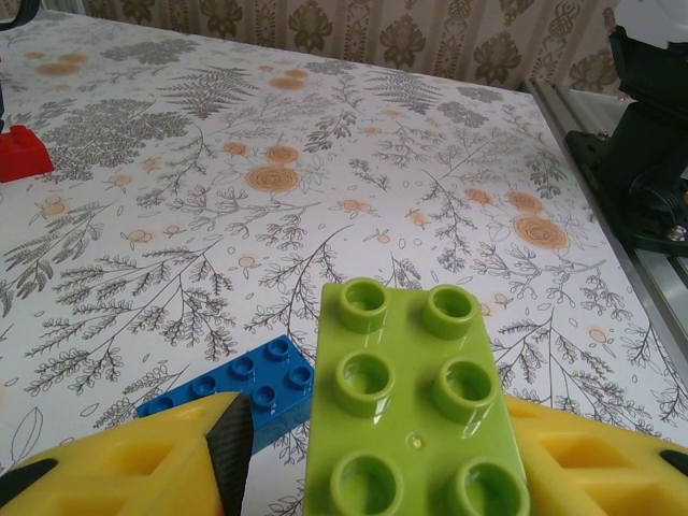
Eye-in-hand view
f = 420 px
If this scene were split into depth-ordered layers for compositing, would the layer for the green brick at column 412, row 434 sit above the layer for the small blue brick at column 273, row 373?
Yes
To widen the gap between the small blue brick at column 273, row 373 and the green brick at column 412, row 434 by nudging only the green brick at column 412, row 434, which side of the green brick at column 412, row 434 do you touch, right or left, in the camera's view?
Left
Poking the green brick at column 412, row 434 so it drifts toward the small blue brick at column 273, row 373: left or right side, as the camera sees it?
Right
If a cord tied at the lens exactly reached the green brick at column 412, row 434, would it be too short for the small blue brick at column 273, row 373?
Yes
